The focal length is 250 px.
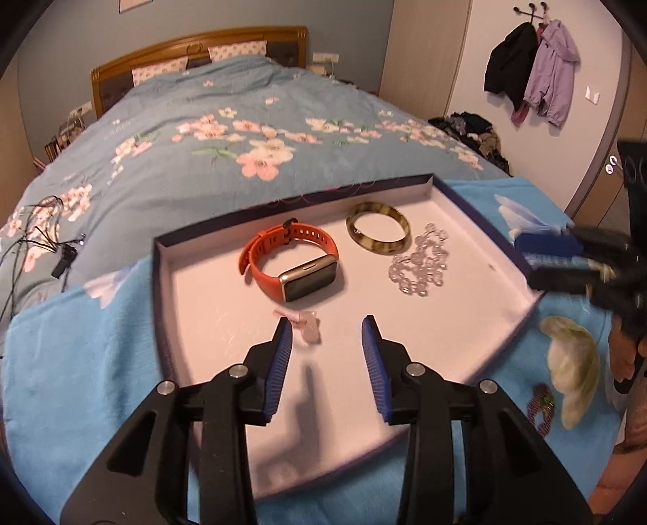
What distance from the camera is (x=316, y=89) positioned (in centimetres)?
101.5

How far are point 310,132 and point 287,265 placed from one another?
0.557 metres

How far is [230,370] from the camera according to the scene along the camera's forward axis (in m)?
0.076

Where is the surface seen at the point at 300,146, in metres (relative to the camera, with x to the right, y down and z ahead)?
(-0.053, -0.234, 0.473)

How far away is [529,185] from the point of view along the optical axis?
39.7 centimetres

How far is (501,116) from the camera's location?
1154mm

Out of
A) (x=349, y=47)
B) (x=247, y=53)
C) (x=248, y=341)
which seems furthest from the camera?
(x=349, y=47)

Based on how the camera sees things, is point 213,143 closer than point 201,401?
No

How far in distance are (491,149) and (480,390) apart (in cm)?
175.3

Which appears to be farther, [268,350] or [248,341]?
[248,341]

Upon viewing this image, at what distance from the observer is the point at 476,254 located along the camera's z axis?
226 mm

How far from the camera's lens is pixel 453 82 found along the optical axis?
136.5cm

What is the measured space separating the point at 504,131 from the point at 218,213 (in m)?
1.794

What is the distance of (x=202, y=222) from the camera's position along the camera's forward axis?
17.5 cm

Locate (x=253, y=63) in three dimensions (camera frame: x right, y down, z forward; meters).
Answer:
(-0.489, -1.322, 1.225)

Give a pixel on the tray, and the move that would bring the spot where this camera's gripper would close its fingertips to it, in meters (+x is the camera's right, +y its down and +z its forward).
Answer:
[161,282], offset (-0.118, -0.019, 0.020)

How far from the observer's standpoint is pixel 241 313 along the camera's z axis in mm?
161

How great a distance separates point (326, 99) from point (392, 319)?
1027 mm
